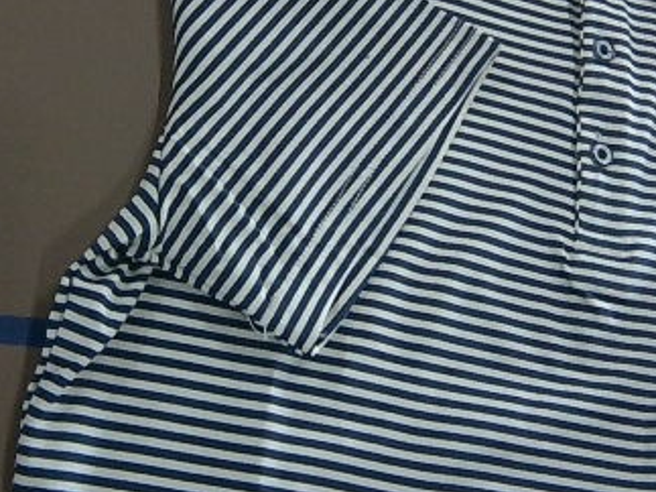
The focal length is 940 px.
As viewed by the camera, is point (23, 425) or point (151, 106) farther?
point (151, 106)

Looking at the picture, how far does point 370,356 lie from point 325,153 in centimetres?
8.1

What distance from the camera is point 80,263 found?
1.083 ft

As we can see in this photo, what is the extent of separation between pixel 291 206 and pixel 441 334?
0.077m

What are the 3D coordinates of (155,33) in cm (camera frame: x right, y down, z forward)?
(-6.9, -8.5, 37.2)

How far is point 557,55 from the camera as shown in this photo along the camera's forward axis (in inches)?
16.67

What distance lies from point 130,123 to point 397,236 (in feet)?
0.370

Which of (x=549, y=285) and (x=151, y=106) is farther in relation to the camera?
(x=549, y=285)

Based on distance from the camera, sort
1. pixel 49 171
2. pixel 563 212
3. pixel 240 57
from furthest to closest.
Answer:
pixel 563 212 > pixel 240 57 > pixel 49 171

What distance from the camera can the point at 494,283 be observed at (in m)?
0.385

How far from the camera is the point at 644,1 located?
44.8cm

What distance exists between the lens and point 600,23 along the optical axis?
42.7 centimetres

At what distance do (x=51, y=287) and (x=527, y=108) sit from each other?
0.213 m

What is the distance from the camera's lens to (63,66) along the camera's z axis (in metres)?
0.357

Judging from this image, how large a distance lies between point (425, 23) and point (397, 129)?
0.173ft

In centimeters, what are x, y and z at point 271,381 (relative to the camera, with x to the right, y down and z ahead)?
(-2.1, 4.9, 35.1)

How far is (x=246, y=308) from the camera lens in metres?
0.343

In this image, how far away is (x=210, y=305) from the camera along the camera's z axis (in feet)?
1.154

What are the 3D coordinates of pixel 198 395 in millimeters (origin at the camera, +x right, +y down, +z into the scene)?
(-46, 53, 343)

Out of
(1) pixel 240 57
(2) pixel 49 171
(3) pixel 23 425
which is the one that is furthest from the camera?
(1) pixel 240 57

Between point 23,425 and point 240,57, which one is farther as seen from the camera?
point 240,57

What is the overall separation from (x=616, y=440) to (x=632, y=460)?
10 millimetres

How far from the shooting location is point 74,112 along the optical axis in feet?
1.161
